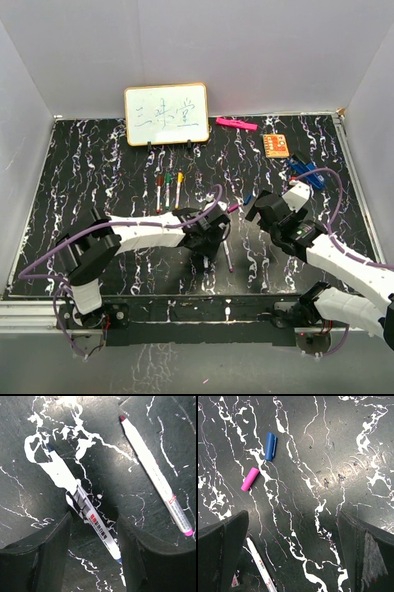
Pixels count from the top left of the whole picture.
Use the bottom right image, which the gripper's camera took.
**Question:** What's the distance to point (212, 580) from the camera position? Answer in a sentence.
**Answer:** Point (212, 580) appears at a camera distance of 8.6 centimeters.

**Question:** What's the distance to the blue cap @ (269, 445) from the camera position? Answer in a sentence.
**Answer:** The blue cap @ (269, 445) appears at a camera distance of 24.4 centimeters.

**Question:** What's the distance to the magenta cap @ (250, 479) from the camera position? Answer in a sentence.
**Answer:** The magenta cap @ (250, 479) appears at a camera distance of 25.5 centimeters.

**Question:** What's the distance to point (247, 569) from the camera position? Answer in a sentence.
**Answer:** Point (247, 569) appears at a camera distance of 26.8 centimeters.

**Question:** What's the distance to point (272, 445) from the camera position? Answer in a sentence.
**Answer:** Point (272, 445) appears at a camera distance of 24.6 centimeters.

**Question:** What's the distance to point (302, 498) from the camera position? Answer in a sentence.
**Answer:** Point (302, 498) appears at a camera distance of 23.8 centimeters.

